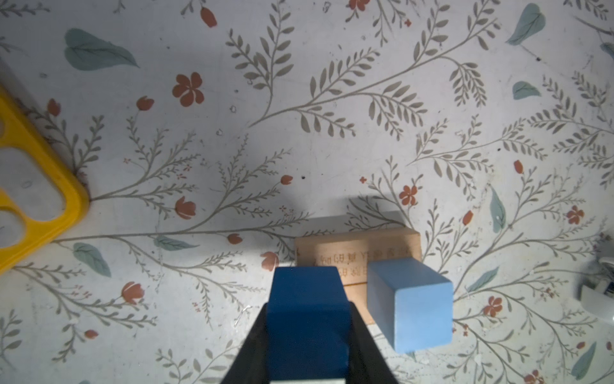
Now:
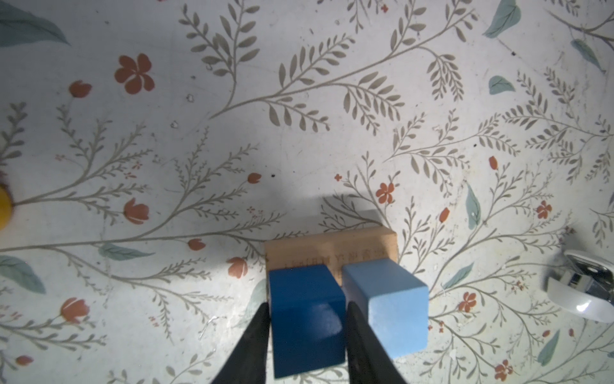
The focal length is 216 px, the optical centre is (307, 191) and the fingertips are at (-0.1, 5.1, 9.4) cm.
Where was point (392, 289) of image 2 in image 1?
[417, 283]
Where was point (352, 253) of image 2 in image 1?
[377, 251]
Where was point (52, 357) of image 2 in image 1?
[113, 333]
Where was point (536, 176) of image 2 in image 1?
[566, 180]
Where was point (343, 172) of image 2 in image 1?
[368, 175]
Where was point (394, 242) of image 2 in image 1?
[418, 242]
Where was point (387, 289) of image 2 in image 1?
[412, 283]
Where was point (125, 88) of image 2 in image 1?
[180, 102]
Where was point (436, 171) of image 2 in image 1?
[459, 174]
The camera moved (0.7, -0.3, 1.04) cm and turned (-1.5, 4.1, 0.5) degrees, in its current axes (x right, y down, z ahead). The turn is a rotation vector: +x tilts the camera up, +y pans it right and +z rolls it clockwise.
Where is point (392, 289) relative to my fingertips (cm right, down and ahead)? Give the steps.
In image 1: (417, 283)
Lens distortion: small
Without the rotation = (417, 283) rotated by (1.5, -4.1, -0.5) degrees = (398, 273)
Parallax in y = 273 - 289 = -16 px
Pixels from centre = 273 - 191 = 82 px
Depth = (focal length * move down - pixels from centre * move ahead) / parallax = (216 * (-0.3) - 82 * 1.04) / (-16) = (-64.8 - 85.28) / (-16) = -150.08 / (-16) = 9.4 cm
Right of the camera: about 3.7 cm
Down from the camera: about 4.0 cm
From the fingertips = (right, down, depth) - fingertips = (3.7, 4.0, 9.4) - (-0.1, 5.1, 9.4) = (3.8, -1.1, 0.0) cm
Between the fingers? maybe
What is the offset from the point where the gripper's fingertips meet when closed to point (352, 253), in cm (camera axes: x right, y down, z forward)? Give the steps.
In image 1: (377, 251)
Lens distortion: small
Without the rotation = (377, 251) rotated by (1.5, -4.1, -0.5) degrees = (360, 243)
Parallax in y = 243 - 253 = -10 px
Pixels from centre = 243 - 191 = 52 px
Depth = (focal length * move down - pixels from centre * move ahead) / parallax = (216 * (-0.3) - 52 * 1.04) / (-10) = (-64.8 - 54.08) / (-10) = -118.88 / (-10) = 11.9 cm
Right of the camera: about 2.5 cm
Down from the camera: about 3.2 cm
From the fingertips = (right, down, depth) - fingertips = (2.5, 3.2, 11.9) - (-0.1, 5.1, 9.4) = (2.6, -1.9, 2.5) cm
Between the fingers? no
